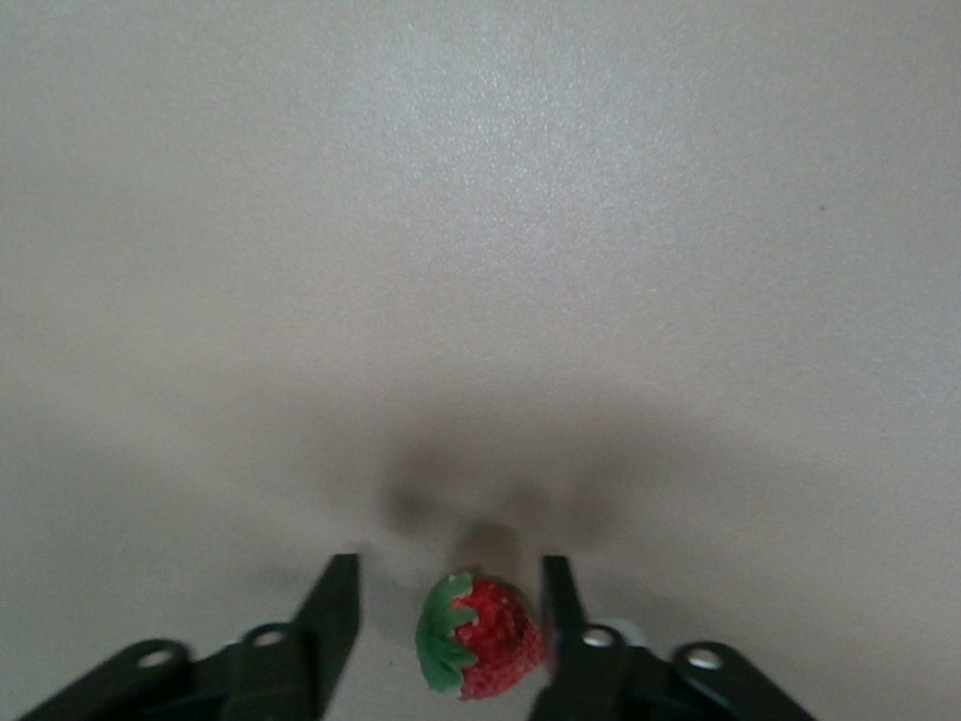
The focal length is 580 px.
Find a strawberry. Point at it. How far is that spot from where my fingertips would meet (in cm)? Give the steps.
Where the fingertips would meet: pixel (448, 587), depth ≈ 16.4 cm
Strawberry: pixel (478, 637), depth ≈ 14.9 cm
Forward = object depth - fingertip depth = 14.9 - 16.4 = -1.5 cm
Right of the fingertips ≈ 0.9 cm
Down from the fingertips ≈ 0.7 cm
Distance = √(forward² + right² + down²) = √((-1.5)² + 0.9² + 0.7²) = 1.9 cm
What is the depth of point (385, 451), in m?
0.163
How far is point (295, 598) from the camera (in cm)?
17.0
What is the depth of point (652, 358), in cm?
15.5
